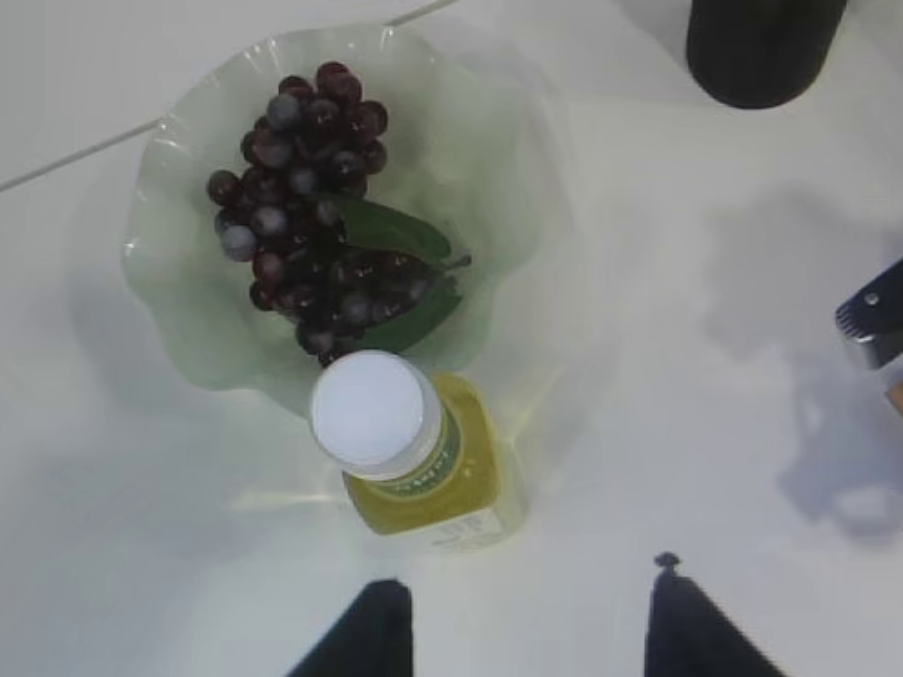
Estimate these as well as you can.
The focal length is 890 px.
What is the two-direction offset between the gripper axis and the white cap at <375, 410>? Left 4.7 cm, then down 3.0 cm.
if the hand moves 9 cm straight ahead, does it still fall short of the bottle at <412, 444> Yes.
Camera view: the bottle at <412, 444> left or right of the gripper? Left.
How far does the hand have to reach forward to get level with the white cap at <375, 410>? 16.3 cm.
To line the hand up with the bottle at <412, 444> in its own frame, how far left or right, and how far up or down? Left 3.5 cm, then down 4.0 cm.
